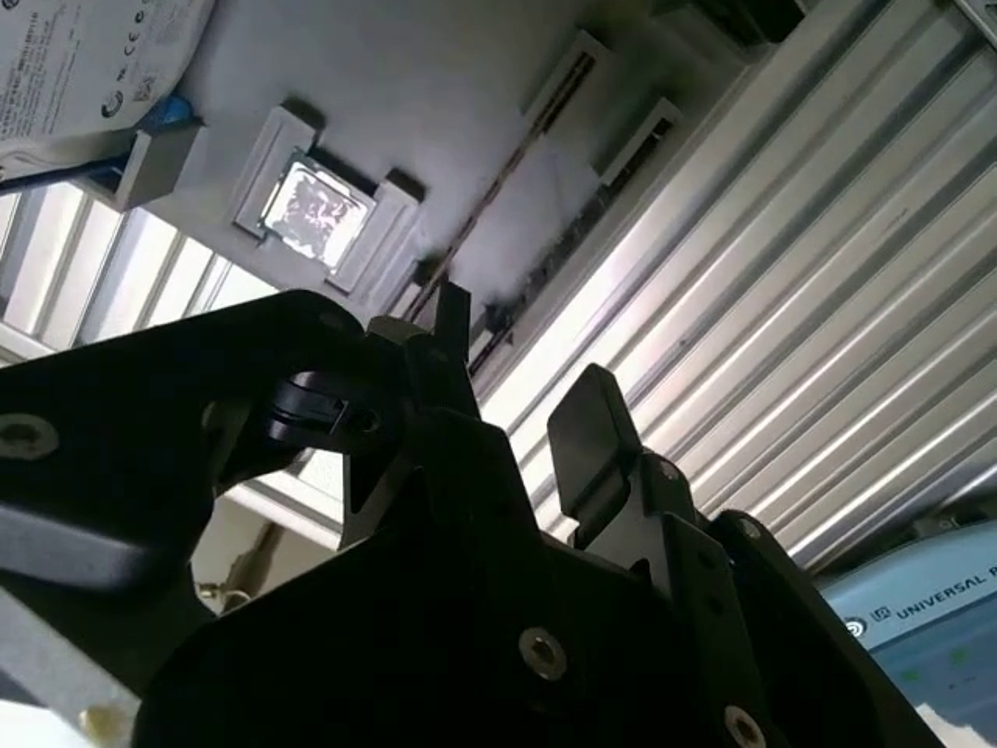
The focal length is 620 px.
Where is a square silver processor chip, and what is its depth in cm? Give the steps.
Position in the image: (317, 214)
Opposite edges: (276, 187), (354, 238)
Apparent size = √((354 − 276)² + (238 − 187)²) = 93 px
True size ≈ 3.6 cm
Distance from the camera = focal length × true size ÷ apparent size = 620 × 3.6 ÷ 93 = 24.0 cm
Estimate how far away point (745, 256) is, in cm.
27.0
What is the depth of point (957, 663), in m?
0.347
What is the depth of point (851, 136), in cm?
24.5
